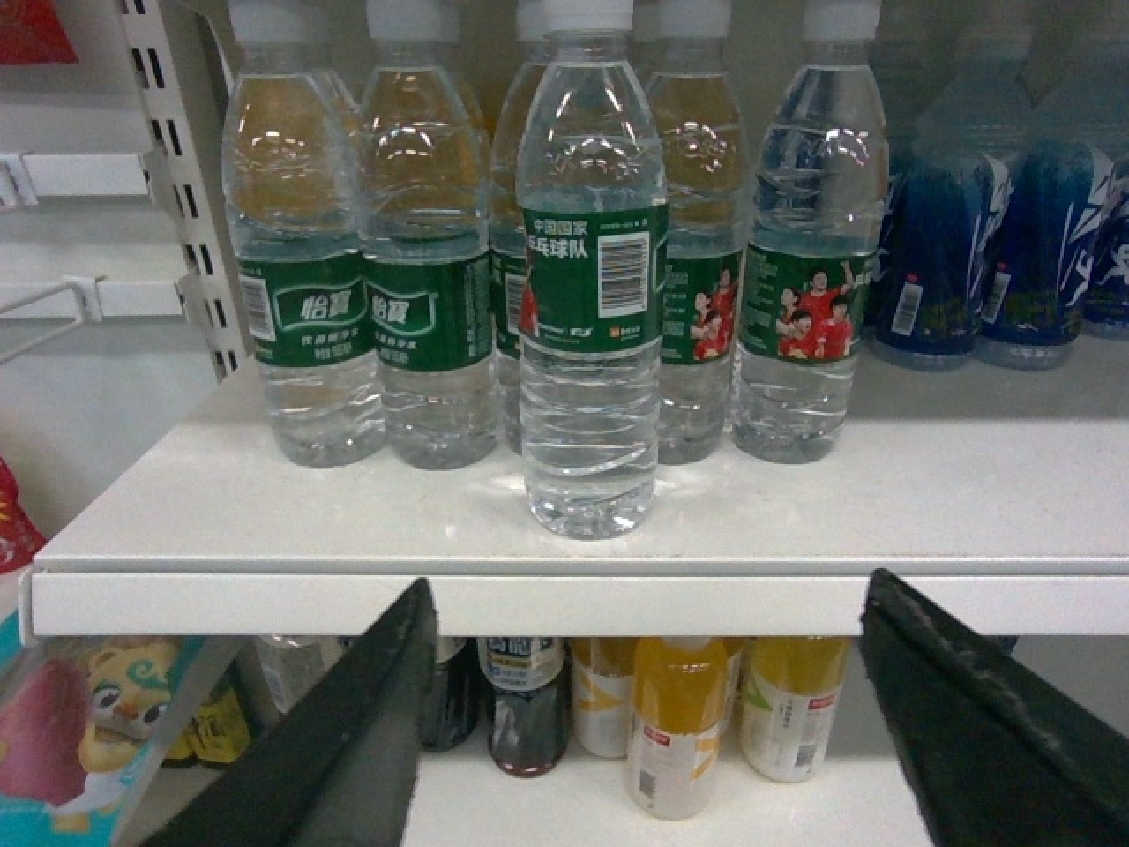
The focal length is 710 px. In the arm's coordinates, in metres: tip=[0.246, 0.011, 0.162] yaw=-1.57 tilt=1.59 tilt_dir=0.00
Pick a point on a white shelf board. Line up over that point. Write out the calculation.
White shelf board: pixel (974, 480)
Where the gripper would land: below the picture
Error right in the picture ≈ 0.201 m
Error up in the picture ≈ 0.248 m
Picture right, in the arm's axes = (cos(yaw), sin(yaw)) = (cos(-1.57), sin(-1.57)) = (0.001, -1.000)
Picture up, in the arm's axes = (-sin(yaw), cos(yaw)) = (1.000, 0.001)
Move = error right × picture right + error up × picture up = 0.201 × (0.001, -1.000) + 0.248 × (1.000, 0.001) = (0.248, -0.201) m
Target = tip + move = (0.246, 0.011) + (0.248, -0.201) = (0.494, -0.190) m
Length of the move = √(0.248² + (-0.201)²) = 0.319 m
Lined up before the move (within 0.02 m)? 0.319 ≥ 0.02, so no
